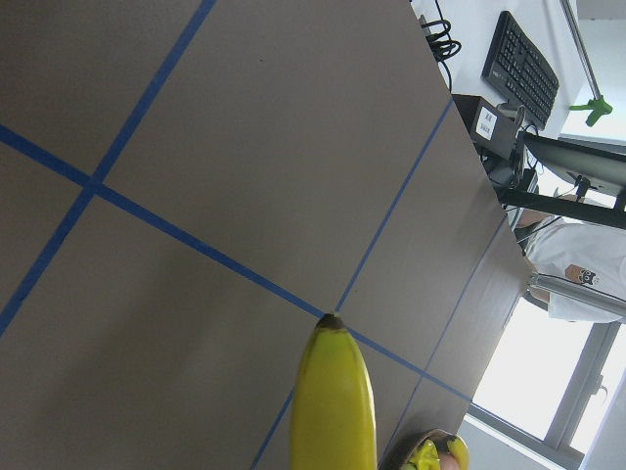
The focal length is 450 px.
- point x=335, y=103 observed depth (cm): 53.1
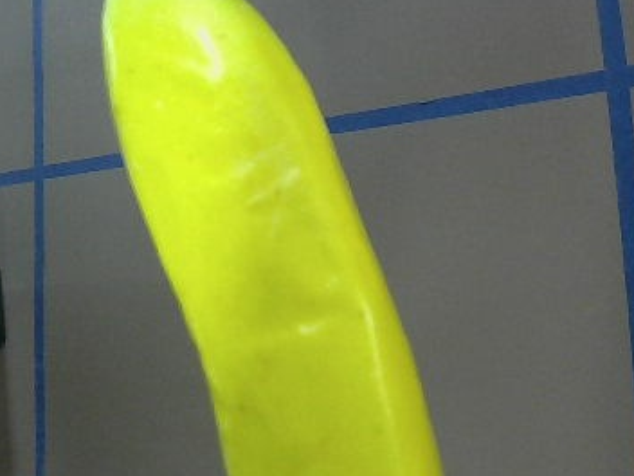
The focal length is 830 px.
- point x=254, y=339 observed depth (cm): 14.0
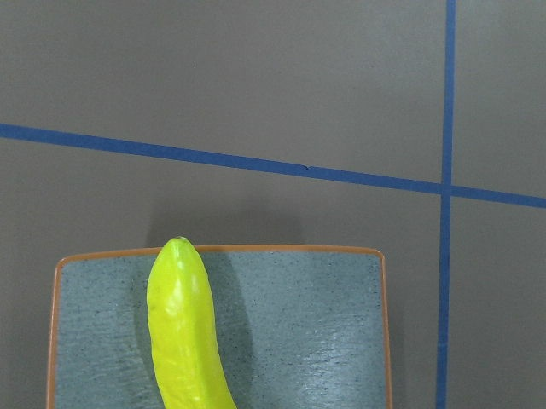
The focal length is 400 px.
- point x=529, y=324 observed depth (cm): 37.3
